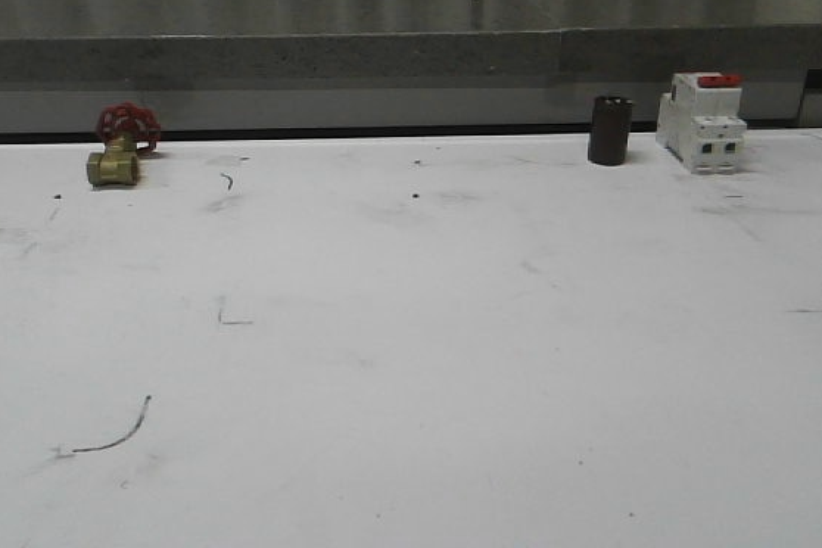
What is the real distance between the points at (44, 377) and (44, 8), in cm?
107.8
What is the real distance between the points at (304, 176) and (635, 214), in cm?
25.5
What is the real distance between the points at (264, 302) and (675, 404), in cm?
22.4
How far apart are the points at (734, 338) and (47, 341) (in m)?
0.367
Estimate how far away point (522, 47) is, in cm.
61.7
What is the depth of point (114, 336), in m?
0.395
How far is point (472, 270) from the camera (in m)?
0.451
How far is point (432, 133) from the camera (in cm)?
66.6
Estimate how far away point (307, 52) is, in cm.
62.2
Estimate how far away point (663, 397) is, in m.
0.344
